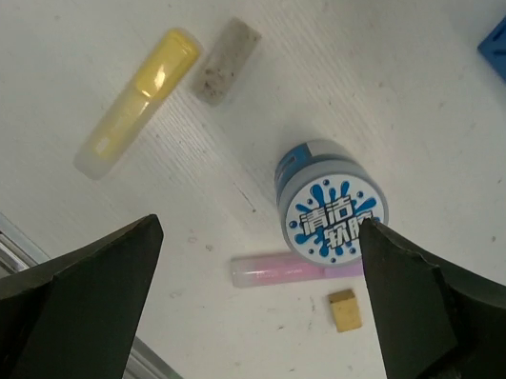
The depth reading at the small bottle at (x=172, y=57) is 228 millimeters.
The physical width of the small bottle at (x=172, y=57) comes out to 23 millimeters.
